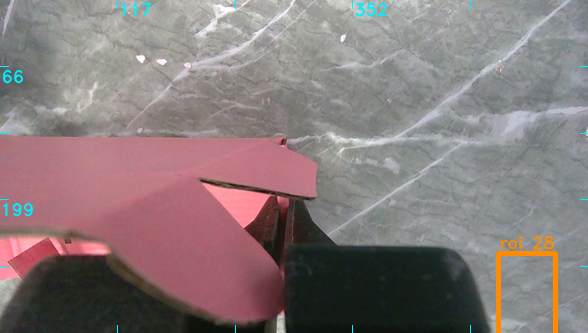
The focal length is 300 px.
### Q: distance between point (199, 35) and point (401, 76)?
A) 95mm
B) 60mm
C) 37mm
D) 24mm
A) 95mm

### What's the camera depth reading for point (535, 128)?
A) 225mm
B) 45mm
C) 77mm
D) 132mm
D) 132mm

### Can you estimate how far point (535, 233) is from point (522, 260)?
15mm

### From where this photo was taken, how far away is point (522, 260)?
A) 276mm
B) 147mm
B) 147mm

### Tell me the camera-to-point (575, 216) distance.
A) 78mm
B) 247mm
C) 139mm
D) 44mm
C) 139mm

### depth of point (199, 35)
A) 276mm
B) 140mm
B) 140mm

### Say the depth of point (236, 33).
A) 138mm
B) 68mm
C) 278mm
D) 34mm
A) 138mm

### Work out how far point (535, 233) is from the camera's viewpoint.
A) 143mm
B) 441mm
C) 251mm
A) 143mm

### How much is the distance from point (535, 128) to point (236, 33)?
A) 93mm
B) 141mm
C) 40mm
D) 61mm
B) 141mm

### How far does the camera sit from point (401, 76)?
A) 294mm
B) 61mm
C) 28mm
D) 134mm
D) 134mm

